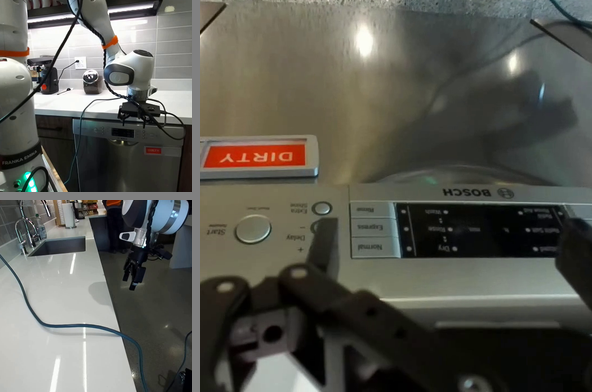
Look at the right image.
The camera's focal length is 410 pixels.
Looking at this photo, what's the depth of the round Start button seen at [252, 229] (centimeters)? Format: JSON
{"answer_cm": 24.3}

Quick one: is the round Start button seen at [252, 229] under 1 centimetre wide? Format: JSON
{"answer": false}

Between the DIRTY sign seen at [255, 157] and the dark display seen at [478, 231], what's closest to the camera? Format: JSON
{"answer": "dark display"}

